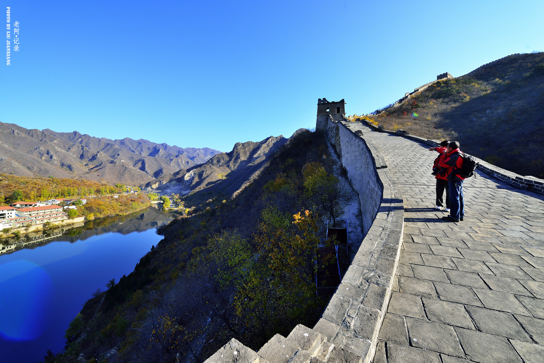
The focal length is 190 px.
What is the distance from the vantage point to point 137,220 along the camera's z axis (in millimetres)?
69188

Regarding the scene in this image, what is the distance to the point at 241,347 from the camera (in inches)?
61.3

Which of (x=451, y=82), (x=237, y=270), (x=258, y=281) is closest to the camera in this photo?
(x=258, y=281)

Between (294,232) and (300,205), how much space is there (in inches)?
220

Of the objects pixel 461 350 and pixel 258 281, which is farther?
pixel 258 281

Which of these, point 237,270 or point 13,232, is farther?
point 13,232

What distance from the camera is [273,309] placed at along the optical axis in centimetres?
793

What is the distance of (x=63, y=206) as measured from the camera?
64250mm

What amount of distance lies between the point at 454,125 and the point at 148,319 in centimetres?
3501

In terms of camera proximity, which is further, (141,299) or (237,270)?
(141,299)

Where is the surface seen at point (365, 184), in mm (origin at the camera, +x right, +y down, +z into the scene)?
(4057, 120, 8391)

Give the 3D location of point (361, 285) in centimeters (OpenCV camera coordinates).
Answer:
(98, 115, 213)

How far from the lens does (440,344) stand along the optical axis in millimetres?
1681

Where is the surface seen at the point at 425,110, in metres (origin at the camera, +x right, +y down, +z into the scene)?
(21.09, -9.72, 26.61)

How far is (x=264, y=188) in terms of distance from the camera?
26.1 metres

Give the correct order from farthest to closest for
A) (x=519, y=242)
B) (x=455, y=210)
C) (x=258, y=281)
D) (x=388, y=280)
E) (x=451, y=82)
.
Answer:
1. (x=451, y=82)
2. (x=258, y=281)
3. (x=455, y=210)
4. (x=519, y=242)
5. (x=388, y=280)

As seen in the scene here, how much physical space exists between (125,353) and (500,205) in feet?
69.1

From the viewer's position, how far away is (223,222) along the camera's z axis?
98.5 ft

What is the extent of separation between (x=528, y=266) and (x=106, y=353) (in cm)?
2433

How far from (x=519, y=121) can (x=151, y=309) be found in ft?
122

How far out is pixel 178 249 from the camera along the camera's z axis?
31469mm

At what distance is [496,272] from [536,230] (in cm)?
202

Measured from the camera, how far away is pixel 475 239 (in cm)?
328
